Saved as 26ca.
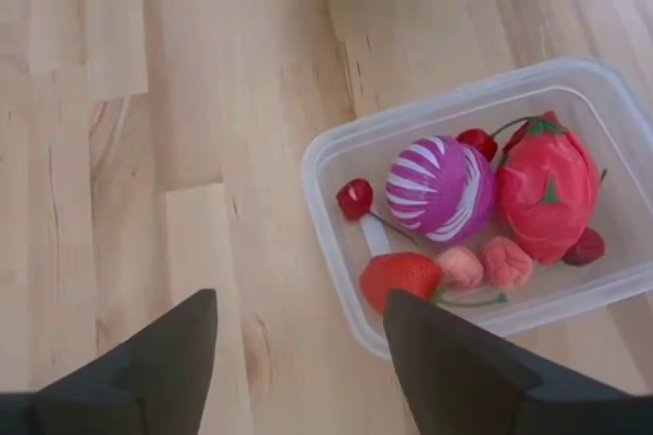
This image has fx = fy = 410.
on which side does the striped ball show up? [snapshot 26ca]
Right
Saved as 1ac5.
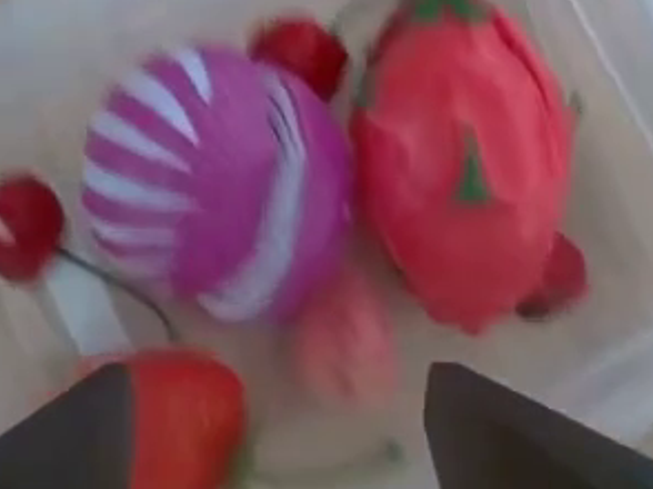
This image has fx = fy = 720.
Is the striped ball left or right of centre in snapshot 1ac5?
Left
